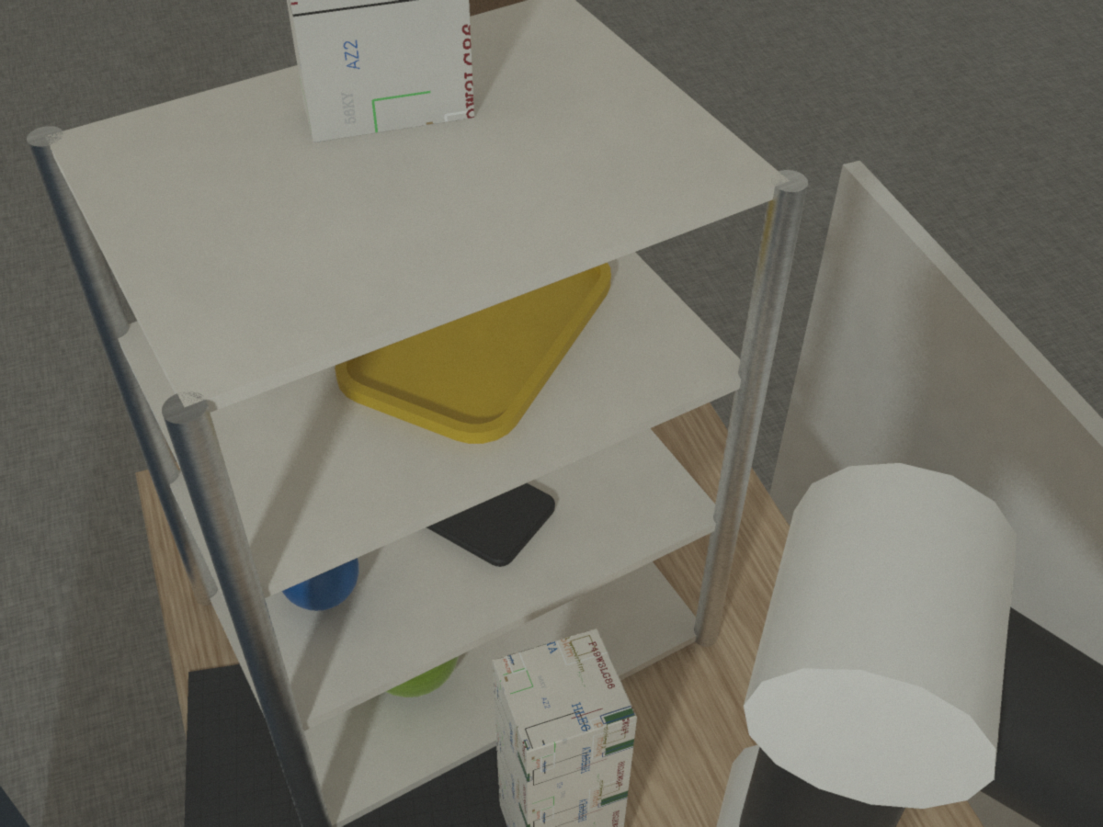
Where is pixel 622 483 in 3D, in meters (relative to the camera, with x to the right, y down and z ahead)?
(0.055, 0.054, 0.929)

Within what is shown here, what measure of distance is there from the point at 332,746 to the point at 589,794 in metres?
0.246

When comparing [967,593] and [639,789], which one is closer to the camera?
[967,593]

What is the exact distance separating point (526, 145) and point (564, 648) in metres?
0.317

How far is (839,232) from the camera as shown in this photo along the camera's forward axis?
1.265 m

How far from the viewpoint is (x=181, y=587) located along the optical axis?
1061 mm

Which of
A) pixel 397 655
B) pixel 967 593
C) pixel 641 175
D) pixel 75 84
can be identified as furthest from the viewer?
pixel 75 84

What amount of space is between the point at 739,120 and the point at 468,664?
2.058 metres

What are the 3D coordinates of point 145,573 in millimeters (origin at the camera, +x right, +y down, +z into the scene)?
(-644, 254, 1908)

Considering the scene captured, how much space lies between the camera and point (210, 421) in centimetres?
56.4

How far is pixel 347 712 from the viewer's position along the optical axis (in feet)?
3.169

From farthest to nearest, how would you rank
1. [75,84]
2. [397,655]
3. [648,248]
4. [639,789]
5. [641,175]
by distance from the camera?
[75,84], [648,248], [639,789], [397,655], [641,175]

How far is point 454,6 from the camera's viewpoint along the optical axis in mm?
665

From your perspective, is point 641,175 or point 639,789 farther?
point 639,789

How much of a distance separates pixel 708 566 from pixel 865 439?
17.85 inches

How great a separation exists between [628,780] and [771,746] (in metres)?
0.281

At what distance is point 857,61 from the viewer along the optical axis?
9.729ft

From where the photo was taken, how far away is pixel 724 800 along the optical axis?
776 mm

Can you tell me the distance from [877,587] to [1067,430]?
57.6 centimetres

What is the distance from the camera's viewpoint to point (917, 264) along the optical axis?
1.144 meters

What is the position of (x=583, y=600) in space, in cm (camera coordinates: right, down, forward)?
(2.7, 16.2, 104.1)

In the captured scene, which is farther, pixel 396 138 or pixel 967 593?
pixel 396 138

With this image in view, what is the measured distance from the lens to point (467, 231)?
0.648 metres
